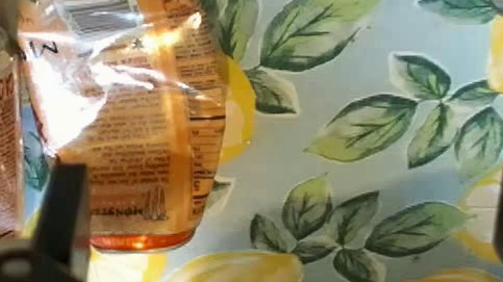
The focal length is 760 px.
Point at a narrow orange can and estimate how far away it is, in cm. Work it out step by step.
Location: (124, 59)
Edge pixels: (34, 106), (222, 61)
Size in the image = sqrt((222 - 34)**2 + (106 - 61)**2) = 193 px
Physical size ~ 8.3 cm
Distance from the camera = focal length * physical size / size in the image = 760 * 8.3 / 193 = 32.7 cm
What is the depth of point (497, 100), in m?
0.364
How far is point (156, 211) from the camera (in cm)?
33.9
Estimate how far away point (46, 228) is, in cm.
12.8
